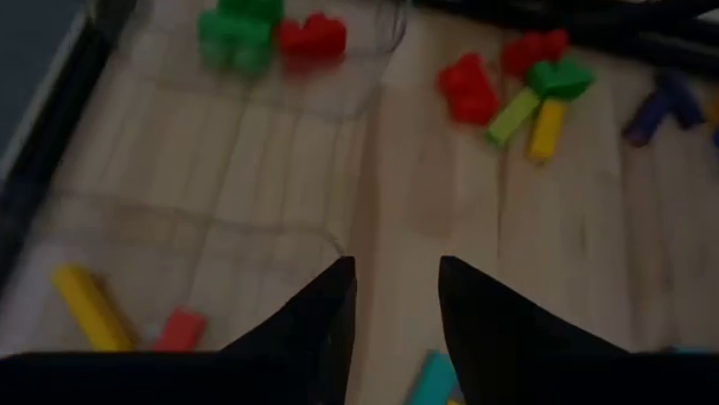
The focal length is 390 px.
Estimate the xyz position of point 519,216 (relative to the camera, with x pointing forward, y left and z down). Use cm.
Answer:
(36.6, -15.4, 1.4)

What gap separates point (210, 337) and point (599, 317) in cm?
33.7

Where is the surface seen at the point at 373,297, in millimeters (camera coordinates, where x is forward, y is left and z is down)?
(322, -12, 80)

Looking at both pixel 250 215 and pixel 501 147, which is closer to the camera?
pixel 250 215

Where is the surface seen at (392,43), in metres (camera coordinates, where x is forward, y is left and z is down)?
(0.418, -0.035, -0.172)

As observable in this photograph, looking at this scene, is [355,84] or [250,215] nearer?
[250,215]

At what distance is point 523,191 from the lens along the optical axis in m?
0.38

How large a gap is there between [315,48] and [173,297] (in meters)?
0.26

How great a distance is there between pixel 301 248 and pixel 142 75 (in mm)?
224

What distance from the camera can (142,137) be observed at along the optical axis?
1.125 feet

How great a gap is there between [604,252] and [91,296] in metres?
0.44

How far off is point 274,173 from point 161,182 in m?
0.10

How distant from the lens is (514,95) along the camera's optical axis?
41.4cm

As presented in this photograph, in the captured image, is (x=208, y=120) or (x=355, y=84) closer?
(x=208, y=120)

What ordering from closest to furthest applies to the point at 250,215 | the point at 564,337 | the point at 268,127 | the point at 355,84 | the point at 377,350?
1. the point at 564,337
2. the point at 377,350
3. the point at 250,215
4. the point at 268,127
5. the point at 355,84

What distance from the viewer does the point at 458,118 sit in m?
0.39

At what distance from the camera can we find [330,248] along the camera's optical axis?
331 mm

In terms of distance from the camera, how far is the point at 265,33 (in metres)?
0.35

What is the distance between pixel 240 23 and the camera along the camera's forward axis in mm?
353

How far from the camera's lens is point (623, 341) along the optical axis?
0.34 meters

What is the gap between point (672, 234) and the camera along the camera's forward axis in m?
0.38

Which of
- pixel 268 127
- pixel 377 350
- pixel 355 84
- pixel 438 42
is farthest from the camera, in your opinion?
pixel 438 42

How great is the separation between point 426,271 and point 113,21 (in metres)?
0.37
